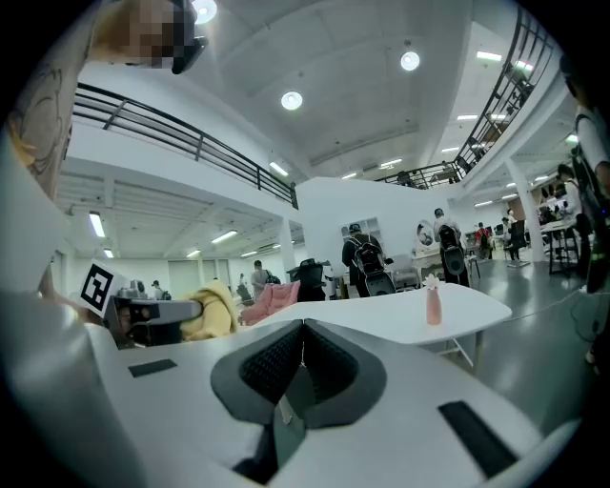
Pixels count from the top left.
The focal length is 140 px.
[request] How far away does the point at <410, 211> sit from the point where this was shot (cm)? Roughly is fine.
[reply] about 301 centimeters
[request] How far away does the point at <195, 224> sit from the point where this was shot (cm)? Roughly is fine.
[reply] about 310 centimeters
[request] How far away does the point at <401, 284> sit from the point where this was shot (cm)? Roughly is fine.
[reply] about 271 centimeters
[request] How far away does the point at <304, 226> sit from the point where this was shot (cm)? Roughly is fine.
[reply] about 415 centimeters
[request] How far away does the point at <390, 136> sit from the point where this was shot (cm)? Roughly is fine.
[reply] about 482 centimeters
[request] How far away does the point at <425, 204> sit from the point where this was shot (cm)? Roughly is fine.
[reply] about 290 centimeters
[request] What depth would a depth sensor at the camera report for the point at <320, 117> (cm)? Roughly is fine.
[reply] about 395 centimeters
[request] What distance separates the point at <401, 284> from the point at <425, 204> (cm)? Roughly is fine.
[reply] about 210 centimeters
